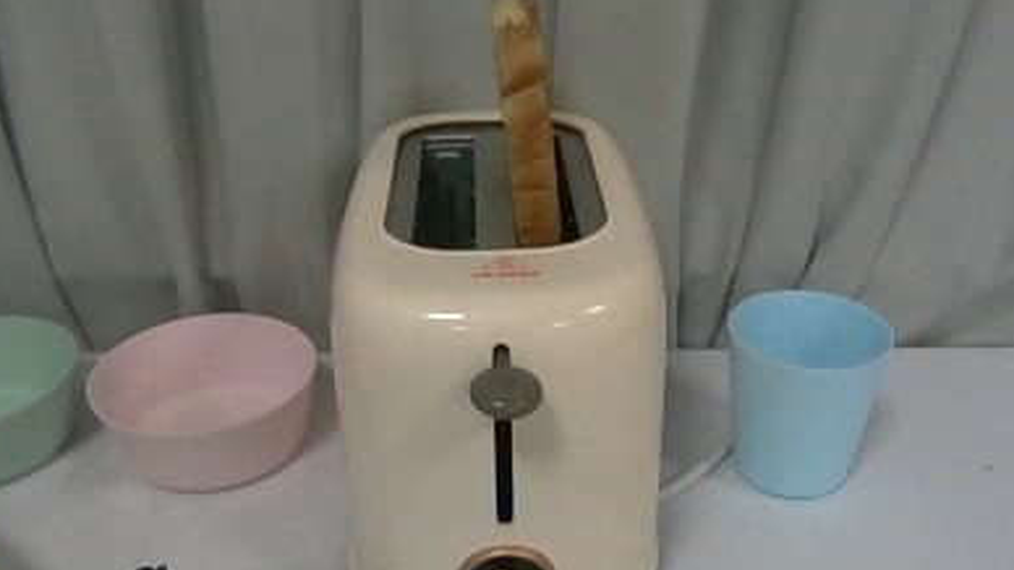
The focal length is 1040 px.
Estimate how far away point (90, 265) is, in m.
0.591
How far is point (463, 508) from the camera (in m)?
0.390
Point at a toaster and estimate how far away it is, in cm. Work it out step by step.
Pixel: (497, 367)
Edges: (335, 372), (662, 372)
Apparent span = 662 - 335 = 327 px
Physical span ≈ 12.1 cm
Depth = focal length * physical span / apparent span = 1040 * 12.1 / 327 = 38.5 cm
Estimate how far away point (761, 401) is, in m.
0.483
